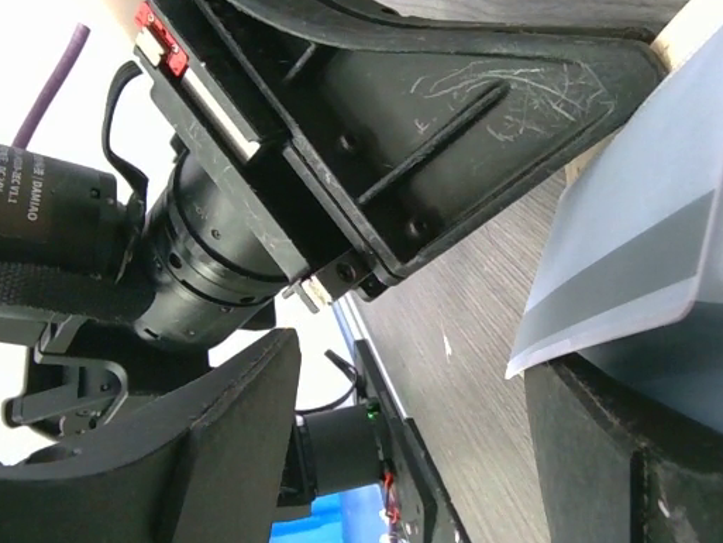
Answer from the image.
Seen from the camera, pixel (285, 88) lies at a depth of 0.158 m.
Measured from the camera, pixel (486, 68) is 0.141 m away.
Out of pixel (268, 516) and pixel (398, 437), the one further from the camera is pixel (398, 437).
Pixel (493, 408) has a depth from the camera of 0.266 m.
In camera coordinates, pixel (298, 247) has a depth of 0.160 m.
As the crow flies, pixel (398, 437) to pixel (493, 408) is 0.177 m.
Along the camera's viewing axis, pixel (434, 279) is 0.328 m out.
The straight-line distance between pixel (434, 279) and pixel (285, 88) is 0.187 m.
